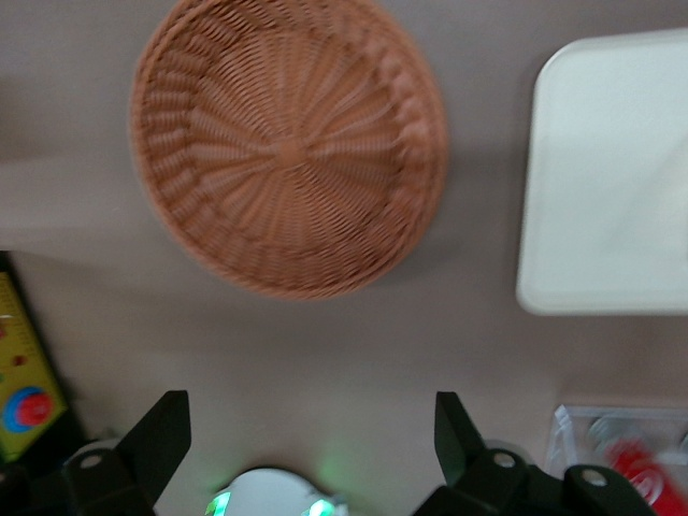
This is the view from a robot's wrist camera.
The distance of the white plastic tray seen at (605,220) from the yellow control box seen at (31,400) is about seventy-three centimetres.
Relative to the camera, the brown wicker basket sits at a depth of forty-one centimetres.
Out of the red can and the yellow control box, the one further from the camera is the yellow control box.
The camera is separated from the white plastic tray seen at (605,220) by forty-one centimetres.
